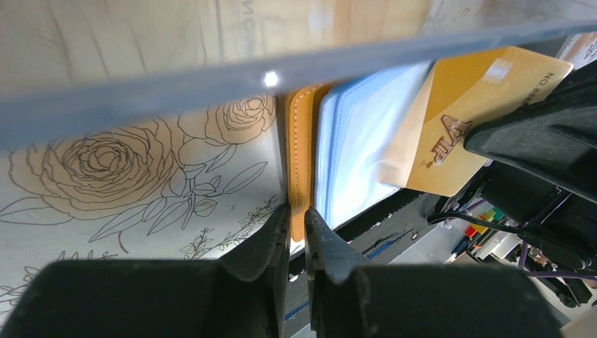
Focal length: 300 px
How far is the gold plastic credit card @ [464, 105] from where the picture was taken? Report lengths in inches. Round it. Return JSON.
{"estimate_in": 5}

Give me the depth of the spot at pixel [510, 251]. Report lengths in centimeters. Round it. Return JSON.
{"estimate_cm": 120}

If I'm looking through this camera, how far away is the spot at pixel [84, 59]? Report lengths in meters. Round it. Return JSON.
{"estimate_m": 0.06}

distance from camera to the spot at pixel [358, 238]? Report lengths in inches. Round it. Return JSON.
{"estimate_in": 10}

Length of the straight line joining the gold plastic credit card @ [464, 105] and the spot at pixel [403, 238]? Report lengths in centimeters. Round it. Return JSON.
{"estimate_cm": 22}

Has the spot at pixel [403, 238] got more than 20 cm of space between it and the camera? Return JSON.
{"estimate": true}

